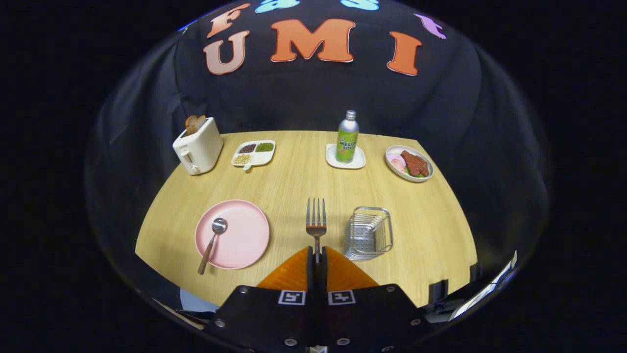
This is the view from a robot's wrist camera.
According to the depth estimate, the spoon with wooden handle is 33.5 centimetres from the camera.
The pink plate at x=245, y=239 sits 32.6 centimetres from the camera.
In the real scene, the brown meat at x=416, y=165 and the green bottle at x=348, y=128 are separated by 28.0 centimetres, point to point.
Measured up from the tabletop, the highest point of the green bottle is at 18.7 centimetres.
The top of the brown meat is 3.9 centimetres above the tabletop.
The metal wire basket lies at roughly 33.9 centimetres from the camera.
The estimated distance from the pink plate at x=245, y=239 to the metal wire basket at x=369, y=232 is 28.6 centimetres.
